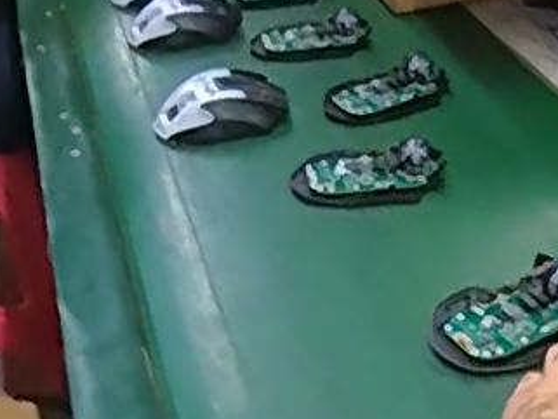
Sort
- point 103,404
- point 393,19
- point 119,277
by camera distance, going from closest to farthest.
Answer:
point 103,404
point 119,277
point 393,19

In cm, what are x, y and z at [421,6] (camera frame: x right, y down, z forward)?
(14.4, -20.6, 100.0)

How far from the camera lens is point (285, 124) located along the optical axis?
0.841 metres

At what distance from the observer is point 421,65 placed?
87.6 centimetres

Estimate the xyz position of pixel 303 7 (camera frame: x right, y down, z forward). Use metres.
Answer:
(0.025, -0.212, 1.033)

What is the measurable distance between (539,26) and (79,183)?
0.509 metres

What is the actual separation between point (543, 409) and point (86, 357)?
27.2cm

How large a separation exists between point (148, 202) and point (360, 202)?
0.166 m

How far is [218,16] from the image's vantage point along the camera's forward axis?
99.3 centimetres

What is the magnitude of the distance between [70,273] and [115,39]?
1.270 ft

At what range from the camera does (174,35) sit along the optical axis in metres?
0.981

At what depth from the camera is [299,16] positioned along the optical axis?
101.4 centimetres

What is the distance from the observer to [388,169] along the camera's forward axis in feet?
2.491

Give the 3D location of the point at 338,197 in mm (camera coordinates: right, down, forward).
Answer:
(45, -9, 750)

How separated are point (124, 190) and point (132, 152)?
57mm

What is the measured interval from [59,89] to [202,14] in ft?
0.559

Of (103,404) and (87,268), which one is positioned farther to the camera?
(87,268)

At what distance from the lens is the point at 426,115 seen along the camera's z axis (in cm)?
85.0

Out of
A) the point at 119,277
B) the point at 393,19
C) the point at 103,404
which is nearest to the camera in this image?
the point at 103,404

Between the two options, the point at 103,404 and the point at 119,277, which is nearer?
the point at 103,404

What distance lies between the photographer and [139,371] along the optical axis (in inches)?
23.69

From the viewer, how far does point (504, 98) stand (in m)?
0.871

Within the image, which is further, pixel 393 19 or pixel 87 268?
pixel 393 19
